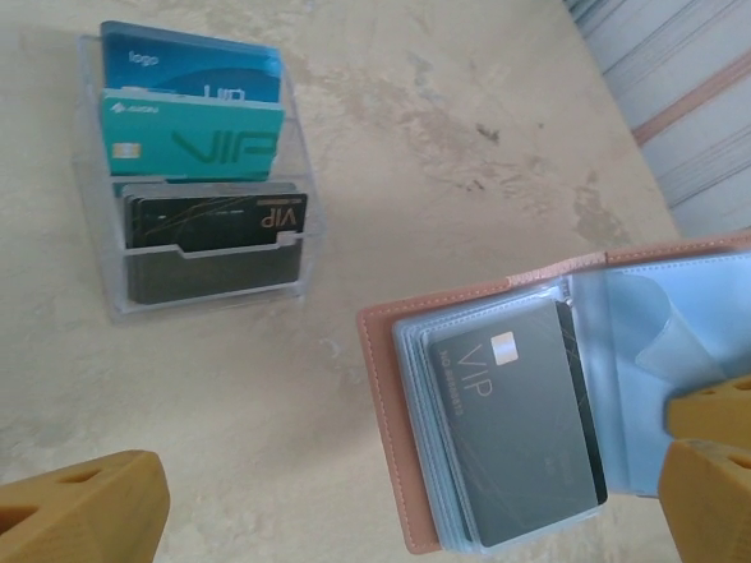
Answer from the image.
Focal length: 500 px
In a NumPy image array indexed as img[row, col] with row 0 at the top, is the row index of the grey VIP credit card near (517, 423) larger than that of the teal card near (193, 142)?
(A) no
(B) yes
B
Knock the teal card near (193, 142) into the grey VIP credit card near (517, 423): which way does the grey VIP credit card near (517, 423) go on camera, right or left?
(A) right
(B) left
A
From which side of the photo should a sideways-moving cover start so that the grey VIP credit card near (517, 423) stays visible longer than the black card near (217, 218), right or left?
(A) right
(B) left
B
